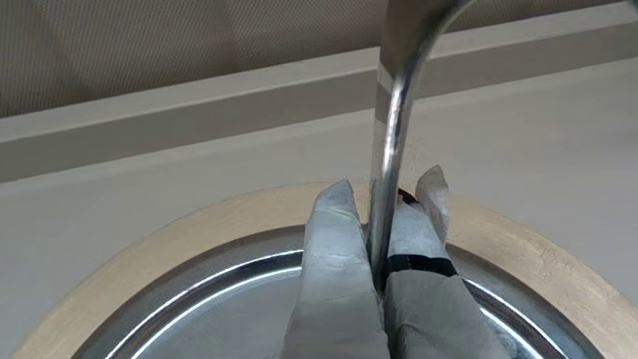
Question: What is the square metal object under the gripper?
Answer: The metal object is round, not square.

Question: Does the camera see point (530,106) from a shorter distance than the spot at (197,332)? Write 1 for yes and 0 for no.
Answer: 0

Question: In this picture, how far from the camera is point (300,84) in inches?
Answer: about 9.8 inches

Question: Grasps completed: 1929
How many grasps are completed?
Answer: 1929 grasps

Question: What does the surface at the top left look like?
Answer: It is brownish-grey with a fine ribbed texture.

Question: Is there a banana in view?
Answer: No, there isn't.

Question: What is the depth value of point (334,103) in inches?
Answer: about 10.3 inches

Question: Tell me if point (313,47) is nearer to the camera than 7.5 inches. Write 1 for yes and 0 for no.
Answer: 0

